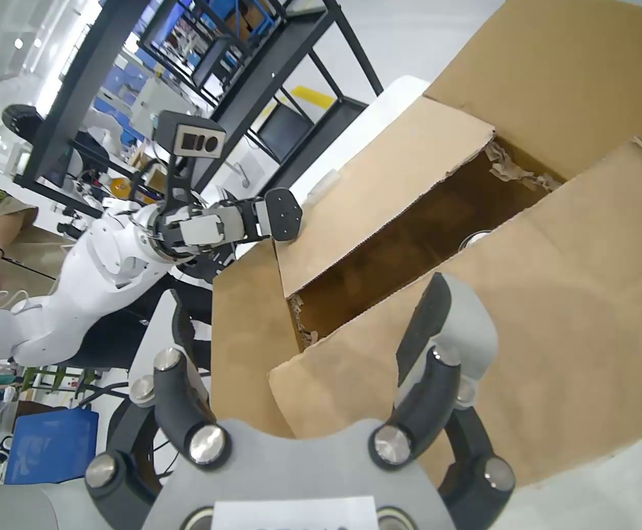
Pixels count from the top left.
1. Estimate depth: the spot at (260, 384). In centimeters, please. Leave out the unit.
24.0
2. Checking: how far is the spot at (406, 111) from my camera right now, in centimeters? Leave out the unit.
25.8
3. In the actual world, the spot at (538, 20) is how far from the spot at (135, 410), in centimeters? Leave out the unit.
33.7
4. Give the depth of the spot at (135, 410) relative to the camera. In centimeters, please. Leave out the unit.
7.1
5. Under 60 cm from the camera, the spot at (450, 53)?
Nope
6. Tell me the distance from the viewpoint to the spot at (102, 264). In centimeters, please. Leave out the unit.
32.4
